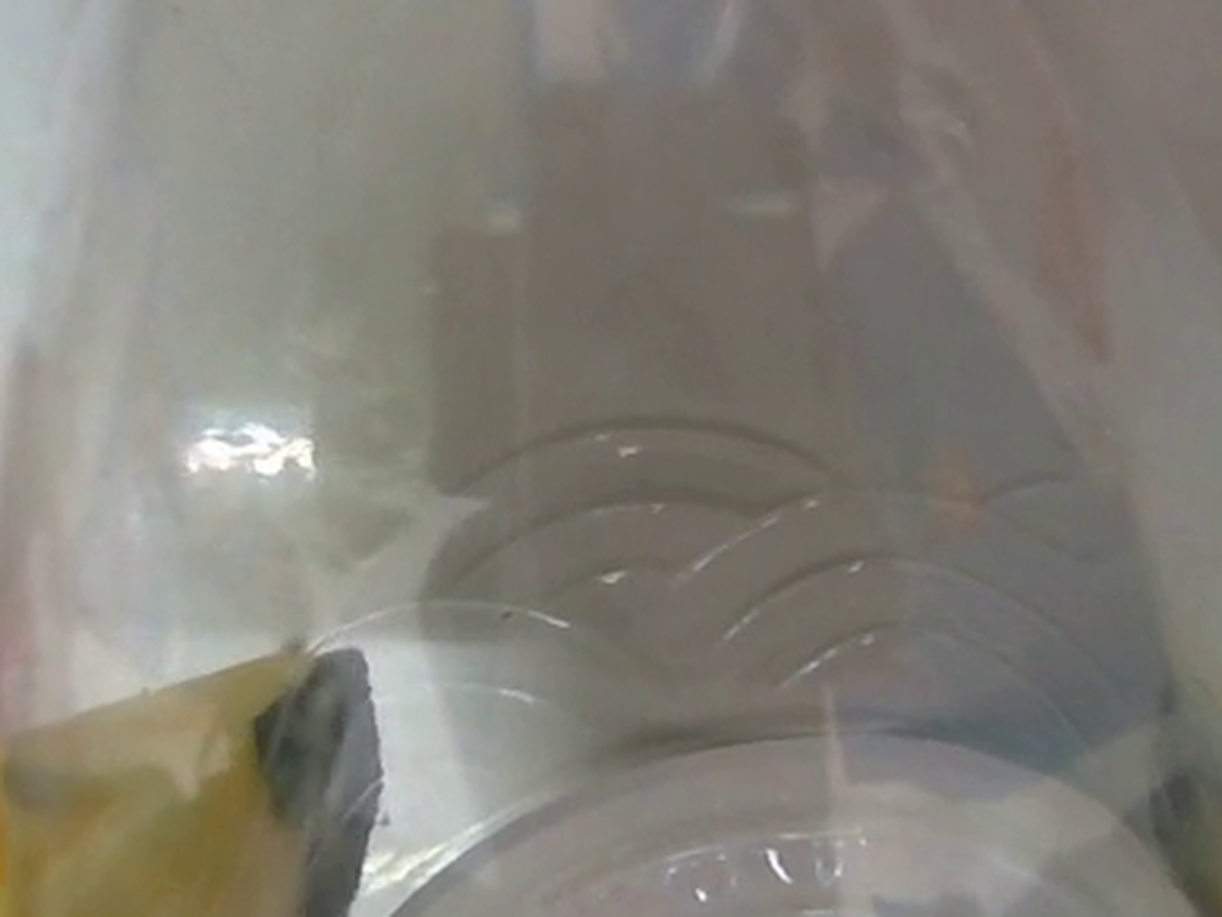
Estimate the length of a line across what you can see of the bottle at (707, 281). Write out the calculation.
Real size ~ 8.8 cm
Endpoints: (36, 292), (1217, 274)
Apparent size = sqrt((1217 - 36)**2 + (292 - 274)**2) = 1181 px
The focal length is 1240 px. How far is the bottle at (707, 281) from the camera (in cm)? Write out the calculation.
Distance = focal length * real size / apparent size = 1240 * 8.8 / 1181 = 9.2 cm
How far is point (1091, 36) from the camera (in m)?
0.081
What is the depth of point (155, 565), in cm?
10.1
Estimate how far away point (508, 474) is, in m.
0.095
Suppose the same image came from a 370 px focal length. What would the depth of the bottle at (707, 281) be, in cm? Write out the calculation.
Distance = focal length * real size / apparent size = 370 * 8.8 / 1181 = 2.8 cm
